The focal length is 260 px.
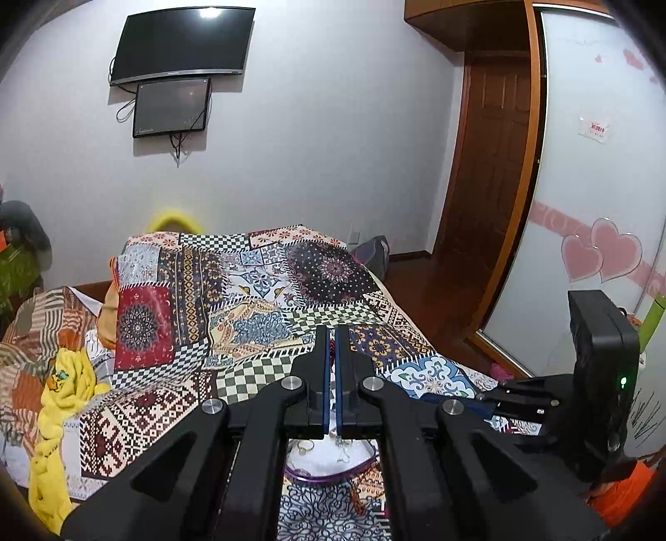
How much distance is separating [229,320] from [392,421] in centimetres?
52.2

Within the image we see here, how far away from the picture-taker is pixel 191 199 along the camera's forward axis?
3.979 feet

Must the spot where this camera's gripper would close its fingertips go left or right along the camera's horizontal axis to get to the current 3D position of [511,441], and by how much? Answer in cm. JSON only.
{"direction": "right", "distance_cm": 4.9}

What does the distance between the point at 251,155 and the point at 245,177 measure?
13.0 cm

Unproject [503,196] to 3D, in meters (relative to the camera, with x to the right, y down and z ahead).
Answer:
(1.240, -0.527, 1.520)

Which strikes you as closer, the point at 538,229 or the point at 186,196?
the point at 538,229

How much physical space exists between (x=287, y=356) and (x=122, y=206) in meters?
1.329

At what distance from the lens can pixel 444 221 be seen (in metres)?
2.078

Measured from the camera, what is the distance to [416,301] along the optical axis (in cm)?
171.7

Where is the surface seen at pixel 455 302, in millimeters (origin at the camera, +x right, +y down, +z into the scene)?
(905, 258, 1750)

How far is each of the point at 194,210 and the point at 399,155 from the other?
4.739ft

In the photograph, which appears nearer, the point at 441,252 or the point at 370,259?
the point at 370,259

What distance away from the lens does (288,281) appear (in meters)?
0.711

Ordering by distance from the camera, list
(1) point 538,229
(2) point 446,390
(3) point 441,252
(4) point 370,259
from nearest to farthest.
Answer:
(2) point 446,390
(1) point 538,229
(4) point 370,259
(3) point 441,252

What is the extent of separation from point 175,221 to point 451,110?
2260 millimetres

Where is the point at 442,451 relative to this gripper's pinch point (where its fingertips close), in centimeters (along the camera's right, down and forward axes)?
(3.1, 1.7, -7.7)

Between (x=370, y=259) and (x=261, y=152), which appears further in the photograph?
(x=370, y=259)

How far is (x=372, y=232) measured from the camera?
1.944 meters

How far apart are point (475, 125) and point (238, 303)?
2107 millimetres

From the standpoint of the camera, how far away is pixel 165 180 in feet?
3.562

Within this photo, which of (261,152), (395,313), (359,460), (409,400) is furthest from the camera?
(261,152)

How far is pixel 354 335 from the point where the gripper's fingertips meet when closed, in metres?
0.339

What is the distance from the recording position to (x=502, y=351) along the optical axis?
111.2 cm

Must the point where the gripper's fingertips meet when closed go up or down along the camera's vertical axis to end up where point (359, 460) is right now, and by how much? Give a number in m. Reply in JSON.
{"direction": "down", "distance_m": 0.171}

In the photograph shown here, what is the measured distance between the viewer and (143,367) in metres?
0.401

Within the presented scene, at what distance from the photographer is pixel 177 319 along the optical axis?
50.7cm

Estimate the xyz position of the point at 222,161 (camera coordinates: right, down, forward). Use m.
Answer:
(-0.605, -0.578, 1.203)
